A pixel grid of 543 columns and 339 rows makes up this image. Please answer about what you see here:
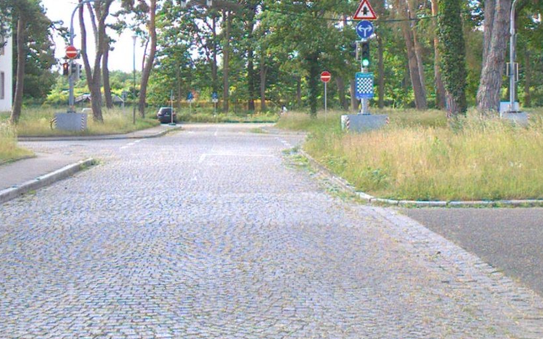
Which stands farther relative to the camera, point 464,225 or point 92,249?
point 464,225

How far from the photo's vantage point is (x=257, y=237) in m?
12.3

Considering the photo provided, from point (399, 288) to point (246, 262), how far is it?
5.78 feet

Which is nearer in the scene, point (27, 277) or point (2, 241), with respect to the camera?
point (27, 277)

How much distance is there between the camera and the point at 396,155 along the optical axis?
2054 cm

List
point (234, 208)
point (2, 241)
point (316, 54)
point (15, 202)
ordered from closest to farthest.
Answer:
point (2, 241) → point (234, 208) → point (15, 202) → point (316, 54)

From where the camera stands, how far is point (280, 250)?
11.4m

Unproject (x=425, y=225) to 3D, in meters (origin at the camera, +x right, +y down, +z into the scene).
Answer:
(2.02, 0.70, 14.14)

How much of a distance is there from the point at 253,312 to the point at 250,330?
0.63m

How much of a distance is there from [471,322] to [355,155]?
1600cm

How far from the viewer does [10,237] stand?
1252 cm

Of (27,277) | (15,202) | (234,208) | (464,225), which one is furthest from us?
(15,202)

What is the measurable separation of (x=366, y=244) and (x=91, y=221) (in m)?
3.98

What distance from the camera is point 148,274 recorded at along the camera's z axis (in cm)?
951

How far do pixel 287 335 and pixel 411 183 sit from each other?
36.0 feet

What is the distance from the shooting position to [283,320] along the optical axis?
7659mm

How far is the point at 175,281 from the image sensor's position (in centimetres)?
916

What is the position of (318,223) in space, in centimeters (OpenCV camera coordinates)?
(60, 66, 1380)

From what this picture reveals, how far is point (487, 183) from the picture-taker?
1752cm

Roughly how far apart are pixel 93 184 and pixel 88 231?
847 centimetres

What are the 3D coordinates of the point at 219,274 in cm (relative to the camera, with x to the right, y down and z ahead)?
(-47, 90, 962)

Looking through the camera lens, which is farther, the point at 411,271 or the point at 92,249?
the point at 92,249

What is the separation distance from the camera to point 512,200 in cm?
1706
